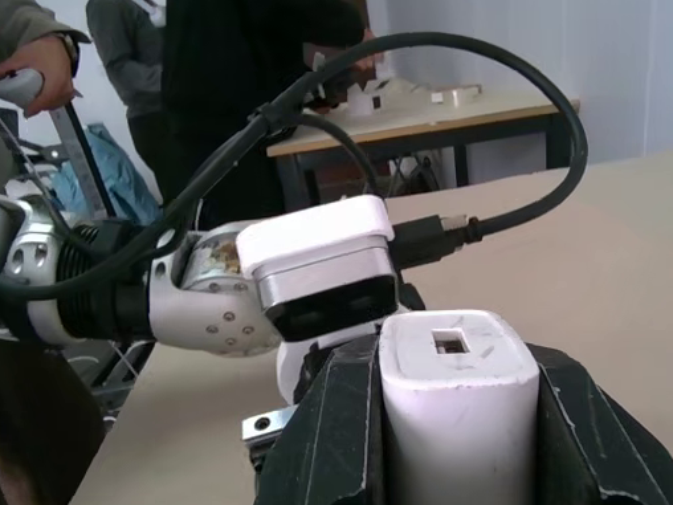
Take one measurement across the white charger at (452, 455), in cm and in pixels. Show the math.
Actual size ≈ 2.0 cm
Edges: (390, 456), (534, 454)
Size in the image = √((534 - 390)² + (456 - 454)²) = 144 px
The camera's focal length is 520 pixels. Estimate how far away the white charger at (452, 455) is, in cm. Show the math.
Distance = focal length · actual size / size in the image = 520 · 2.0 / 144 = 7.2 cm
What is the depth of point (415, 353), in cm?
7.8
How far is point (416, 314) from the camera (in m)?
0.09
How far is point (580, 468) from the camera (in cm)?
6.1
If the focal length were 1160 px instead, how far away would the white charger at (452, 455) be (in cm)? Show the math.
Distance = focal length · actual size / size in the image = 1160 · 2.0 / 144 = 16.1 cm
